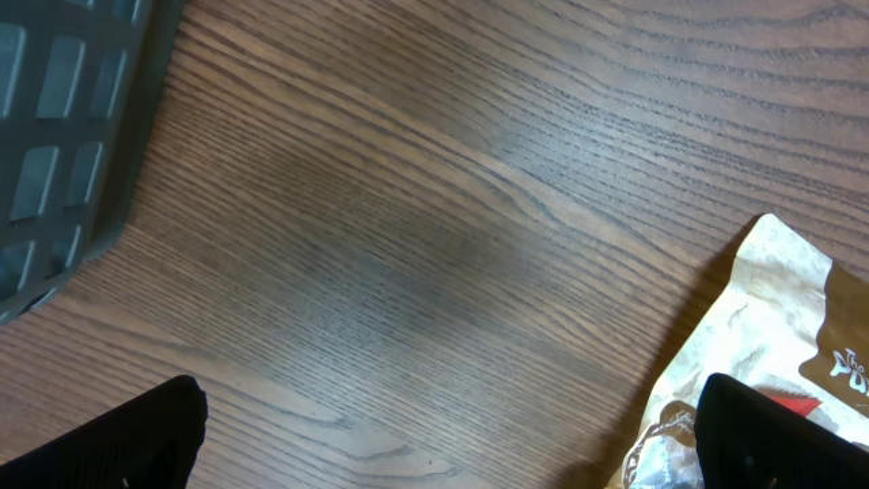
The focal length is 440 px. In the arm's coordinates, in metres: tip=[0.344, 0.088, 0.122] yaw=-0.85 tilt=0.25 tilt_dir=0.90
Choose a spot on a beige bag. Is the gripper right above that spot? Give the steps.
Beige bag: at (780, 313)
Spot straight below the gripper: (447, 261)
Gap right in the picture ≈ 0.147 m
Gap up in the picture ≈ -0.015 m
Picture right, in the arm's axes = (cos(yaw), sin(yaw)) = (cos(-0.85), sin(-0.85)) = (0.660, -0.751)
Picture up, in the arm's axes = (-sin(yaw), cos(yaw)) = (0.751, 0.660)
Move = gap right × picture right + gap up × picture up = 0.147 × (0.660, -0.751) + (-0.015) × (0.751, 0.660) = (0.086, -0.120) m
Goal = tip + move = (0.344, 0.088) + (0.086, -0.120) = (0.430, -0.032) m
Length of the move = √(0.086² + (-0.120)²) = 0.148 m
Lined up (within 0.02 m)? 0.148 ≥ 0.02, so no
